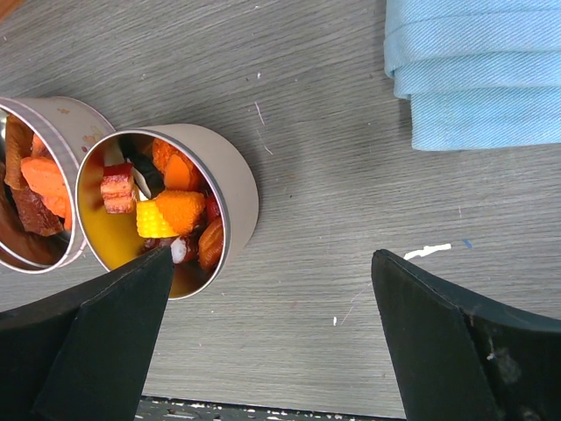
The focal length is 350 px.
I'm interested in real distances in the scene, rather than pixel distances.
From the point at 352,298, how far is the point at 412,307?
0.163 meters

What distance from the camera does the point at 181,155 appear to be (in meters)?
0.229

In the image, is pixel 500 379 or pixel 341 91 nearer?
pixel 500 379

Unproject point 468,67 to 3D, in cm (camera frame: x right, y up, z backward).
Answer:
(9.0, 6.8, -15.9)

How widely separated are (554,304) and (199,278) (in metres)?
0.233

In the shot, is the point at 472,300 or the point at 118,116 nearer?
the point at 472,300

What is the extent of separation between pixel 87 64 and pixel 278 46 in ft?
0.525

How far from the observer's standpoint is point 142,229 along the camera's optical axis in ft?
0.842

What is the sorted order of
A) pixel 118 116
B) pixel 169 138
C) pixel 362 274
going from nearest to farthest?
pixel 169 138, pixel 362 274, pixel 118 116

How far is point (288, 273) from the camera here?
10.75 inches

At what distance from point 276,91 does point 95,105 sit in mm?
156

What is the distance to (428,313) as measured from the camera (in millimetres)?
94

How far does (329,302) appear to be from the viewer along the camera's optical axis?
27.0 centimetres

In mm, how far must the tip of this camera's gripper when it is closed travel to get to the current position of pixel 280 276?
131

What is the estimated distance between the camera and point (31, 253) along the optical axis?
0.984 feet

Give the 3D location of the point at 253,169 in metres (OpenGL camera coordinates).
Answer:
(-0.016, 0.033, -0.255)

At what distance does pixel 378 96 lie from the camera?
0.215m

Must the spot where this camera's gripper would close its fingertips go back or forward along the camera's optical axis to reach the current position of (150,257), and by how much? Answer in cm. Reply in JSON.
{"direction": "back", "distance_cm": 2.1}

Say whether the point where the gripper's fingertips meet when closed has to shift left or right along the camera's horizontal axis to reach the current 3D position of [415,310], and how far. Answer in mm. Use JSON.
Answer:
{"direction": "right", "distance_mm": 44}

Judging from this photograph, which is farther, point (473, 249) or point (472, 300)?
point (473, 249)

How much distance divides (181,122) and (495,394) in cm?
25.0

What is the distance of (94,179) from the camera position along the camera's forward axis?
0.774 ft

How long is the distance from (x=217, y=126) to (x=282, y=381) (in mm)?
228

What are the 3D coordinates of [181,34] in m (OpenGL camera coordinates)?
(-0.067, 0.127, -0.241)

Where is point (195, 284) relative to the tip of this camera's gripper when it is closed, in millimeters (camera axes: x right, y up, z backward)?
(-51, -29, -80)

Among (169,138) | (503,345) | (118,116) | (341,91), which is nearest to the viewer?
(503,345)

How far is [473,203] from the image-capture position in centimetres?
21.6
